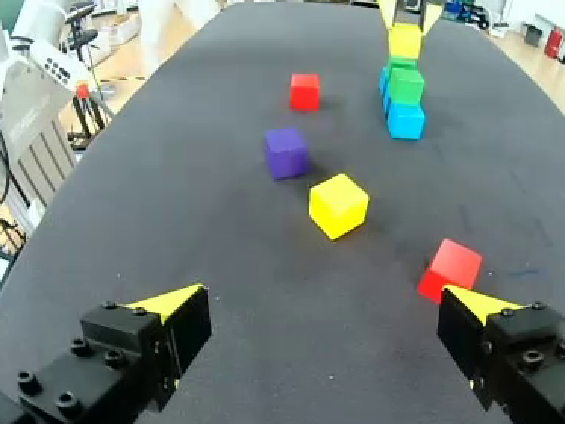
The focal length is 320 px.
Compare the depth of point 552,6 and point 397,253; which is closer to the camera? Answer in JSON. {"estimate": "point 397,253"}
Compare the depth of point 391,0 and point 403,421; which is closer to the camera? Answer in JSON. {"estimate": "point 403,421"}
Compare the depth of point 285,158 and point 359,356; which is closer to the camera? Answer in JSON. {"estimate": "point 359,356"}
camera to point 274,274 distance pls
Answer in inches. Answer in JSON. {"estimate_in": 8.4}
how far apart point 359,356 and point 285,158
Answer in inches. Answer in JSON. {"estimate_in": 6.3}
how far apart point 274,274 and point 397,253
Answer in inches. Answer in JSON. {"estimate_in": 3.5}
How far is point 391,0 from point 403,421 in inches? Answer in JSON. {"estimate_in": 13.9}
